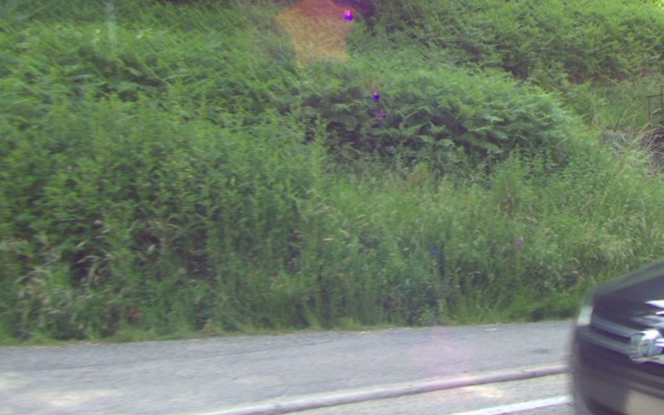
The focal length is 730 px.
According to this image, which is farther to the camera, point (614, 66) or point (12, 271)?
point (614, 66)

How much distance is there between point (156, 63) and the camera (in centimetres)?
1103

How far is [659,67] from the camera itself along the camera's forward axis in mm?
21877

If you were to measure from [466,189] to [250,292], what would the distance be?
3.13 m

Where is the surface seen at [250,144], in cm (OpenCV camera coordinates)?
(-92, -69, 849)

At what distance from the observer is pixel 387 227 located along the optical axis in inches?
326

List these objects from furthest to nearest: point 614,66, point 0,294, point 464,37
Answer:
point 614,66
point 464,37
point 0,294

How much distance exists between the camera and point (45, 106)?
949 cm

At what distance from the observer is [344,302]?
7890 millimetres

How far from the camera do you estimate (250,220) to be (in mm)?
8174

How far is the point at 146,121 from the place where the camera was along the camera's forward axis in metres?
9.03

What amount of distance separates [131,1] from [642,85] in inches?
517

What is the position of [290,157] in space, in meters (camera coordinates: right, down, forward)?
(-0.48, -0.59, 8.94)

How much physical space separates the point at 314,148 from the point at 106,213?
8.13 feet

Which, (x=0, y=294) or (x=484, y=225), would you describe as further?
(x=484, y=225)

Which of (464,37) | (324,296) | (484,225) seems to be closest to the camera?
(324,296)

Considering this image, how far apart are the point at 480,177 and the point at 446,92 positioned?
1361 millimetres

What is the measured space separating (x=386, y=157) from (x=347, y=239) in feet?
8.44

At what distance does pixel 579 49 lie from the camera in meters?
20.0

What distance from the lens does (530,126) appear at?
1097 cm

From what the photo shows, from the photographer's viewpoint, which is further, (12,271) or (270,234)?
(270,234)

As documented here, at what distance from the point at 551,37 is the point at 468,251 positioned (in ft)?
42.6

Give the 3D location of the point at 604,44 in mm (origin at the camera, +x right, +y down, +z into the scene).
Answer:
(8068, -4609, 20696)
